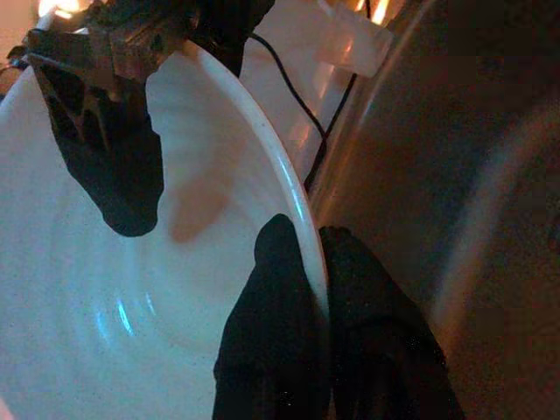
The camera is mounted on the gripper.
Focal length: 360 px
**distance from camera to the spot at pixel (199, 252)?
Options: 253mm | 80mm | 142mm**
142mm

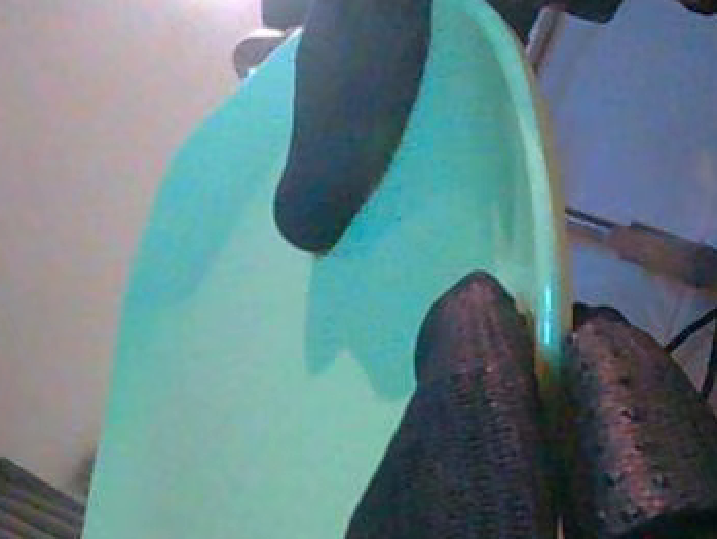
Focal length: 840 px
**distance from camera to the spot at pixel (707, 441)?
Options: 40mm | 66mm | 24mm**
66mm

